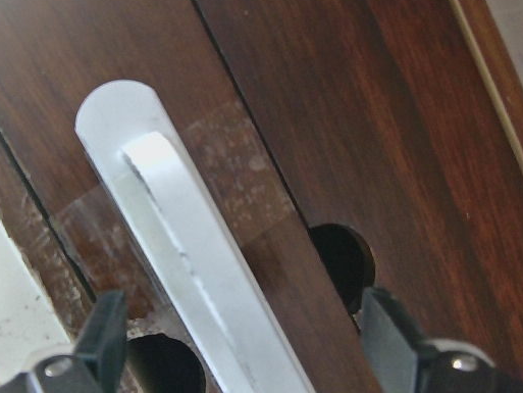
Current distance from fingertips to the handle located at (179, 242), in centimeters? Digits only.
3.8
